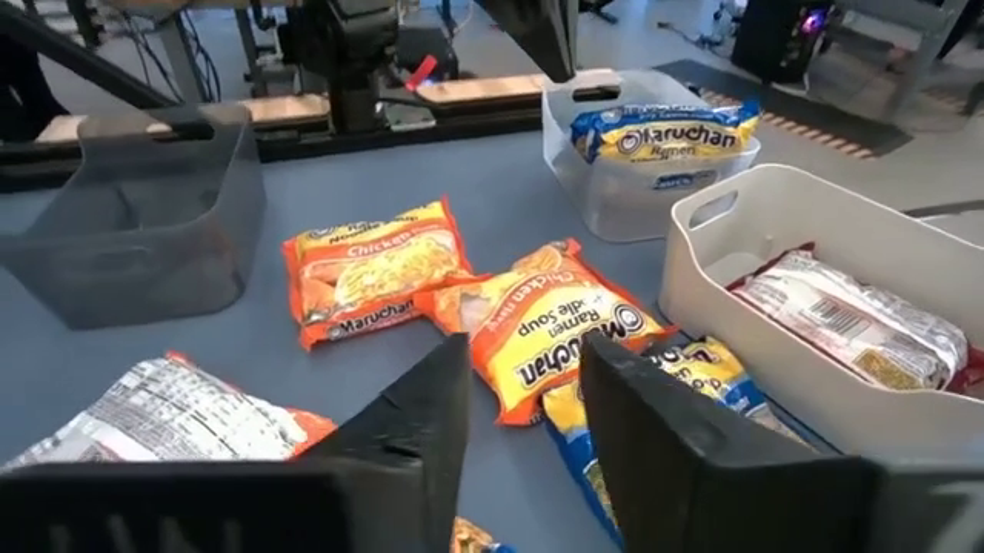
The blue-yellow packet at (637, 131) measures 0.04 m across.
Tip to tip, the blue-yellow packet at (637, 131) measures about 0.13 m.
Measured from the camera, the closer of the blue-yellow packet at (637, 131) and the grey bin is the grey bin.
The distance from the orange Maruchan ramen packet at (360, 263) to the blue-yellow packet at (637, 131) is 0.22 m.
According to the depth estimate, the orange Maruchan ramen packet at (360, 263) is 0.33 m from the camera.
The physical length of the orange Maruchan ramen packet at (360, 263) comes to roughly 0.12 m.
